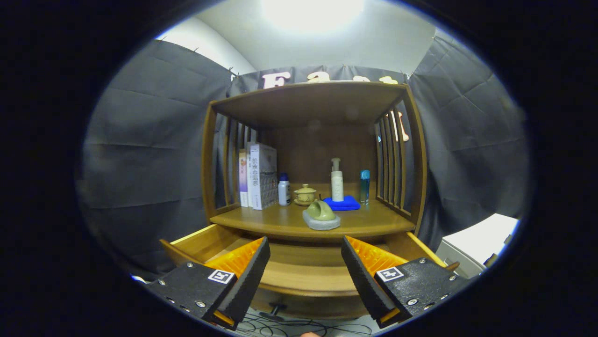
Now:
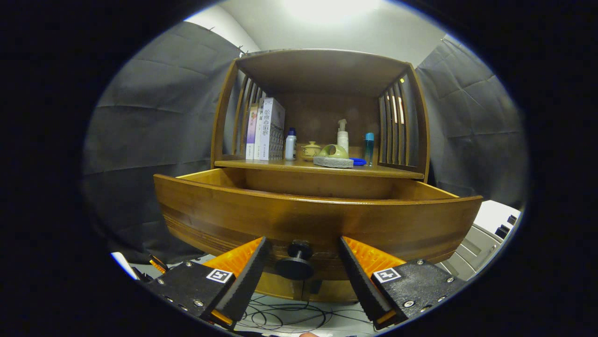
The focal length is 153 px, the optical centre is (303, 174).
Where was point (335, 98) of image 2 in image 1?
[328, 130]
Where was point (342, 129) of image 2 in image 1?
[336, 168]
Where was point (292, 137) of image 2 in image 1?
[284, 183]
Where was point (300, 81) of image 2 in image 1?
[287, 118]
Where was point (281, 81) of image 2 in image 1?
[267, 119]
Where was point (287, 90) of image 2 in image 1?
[276, 126]
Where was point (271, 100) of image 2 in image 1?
[257, 147]
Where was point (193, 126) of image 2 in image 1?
[191, 161]
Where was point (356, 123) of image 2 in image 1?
[351, 155]
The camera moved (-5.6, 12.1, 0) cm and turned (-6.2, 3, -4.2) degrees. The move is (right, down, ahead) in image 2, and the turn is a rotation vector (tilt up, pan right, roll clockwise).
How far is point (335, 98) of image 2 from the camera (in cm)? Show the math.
In image 1: (328, 130)
Lens distortion: too large to triangulate
Depth by eye ≈ 61.1 cm
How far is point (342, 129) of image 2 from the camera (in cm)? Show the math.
In image 1: (336, 168)
Lens distortion: too large to triangulate
Depth by eye ≈ 57.4 cm
